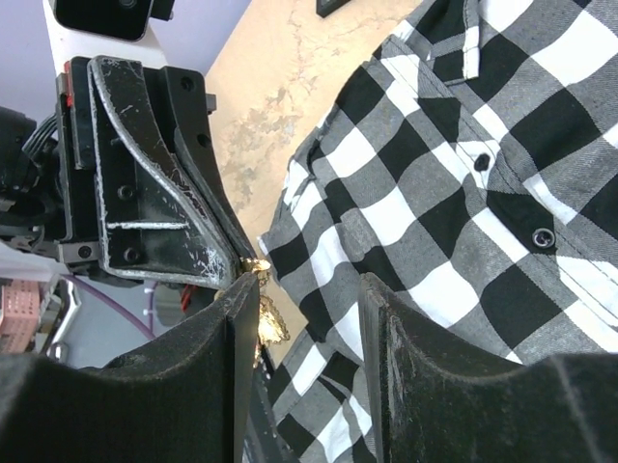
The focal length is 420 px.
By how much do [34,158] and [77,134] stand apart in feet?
0.238

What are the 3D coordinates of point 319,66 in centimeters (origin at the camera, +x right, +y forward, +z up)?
(1.1, 44.3, 17.4)

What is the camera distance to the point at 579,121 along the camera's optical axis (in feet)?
0.819

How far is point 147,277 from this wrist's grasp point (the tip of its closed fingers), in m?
0.081

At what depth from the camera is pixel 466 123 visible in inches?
12.01

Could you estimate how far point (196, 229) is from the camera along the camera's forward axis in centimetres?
16.7

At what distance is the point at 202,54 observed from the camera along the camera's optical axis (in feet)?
2.081

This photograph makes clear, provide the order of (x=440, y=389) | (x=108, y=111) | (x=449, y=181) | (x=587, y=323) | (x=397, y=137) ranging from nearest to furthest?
1. (x=440, y=389)
2. (x=108, y=111)
3. (x=587, y=323)
4. (x=449, y=181)
5. (x=397, y=137)

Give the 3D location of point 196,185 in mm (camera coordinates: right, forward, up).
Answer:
(-49, 183, 20)

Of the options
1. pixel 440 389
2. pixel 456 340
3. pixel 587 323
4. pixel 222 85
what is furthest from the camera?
pixel 222 85

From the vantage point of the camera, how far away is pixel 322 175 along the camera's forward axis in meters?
0.386

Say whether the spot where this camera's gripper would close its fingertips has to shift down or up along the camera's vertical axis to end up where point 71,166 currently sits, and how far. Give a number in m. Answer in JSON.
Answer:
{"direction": "up", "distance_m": 0.049}

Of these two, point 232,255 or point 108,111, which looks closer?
point 232,255

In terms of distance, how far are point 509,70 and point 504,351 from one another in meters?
0.190

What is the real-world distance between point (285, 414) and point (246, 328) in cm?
27.6

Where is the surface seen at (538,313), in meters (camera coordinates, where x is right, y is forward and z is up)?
(0.134, 0.241, -0.048)

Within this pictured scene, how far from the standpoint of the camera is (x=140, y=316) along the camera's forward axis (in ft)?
1.925

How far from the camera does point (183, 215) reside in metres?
0.173

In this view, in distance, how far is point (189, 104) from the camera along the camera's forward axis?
209 millimetres

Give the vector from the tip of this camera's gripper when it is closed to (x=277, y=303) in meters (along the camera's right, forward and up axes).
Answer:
(-0.031, 0.268, -0.054)

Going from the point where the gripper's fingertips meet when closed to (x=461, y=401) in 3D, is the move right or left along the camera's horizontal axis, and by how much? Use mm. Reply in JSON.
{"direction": "right", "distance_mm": 17}

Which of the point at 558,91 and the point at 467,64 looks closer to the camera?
the point at 558,91

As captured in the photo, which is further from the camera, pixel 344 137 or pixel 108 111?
pixel 344 137

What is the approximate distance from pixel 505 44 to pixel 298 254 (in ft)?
0.763

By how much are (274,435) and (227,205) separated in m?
0.277

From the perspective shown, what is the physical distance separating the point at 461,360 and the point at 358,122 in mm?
333

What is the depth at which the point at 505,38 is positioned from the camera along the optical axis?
0.298 m
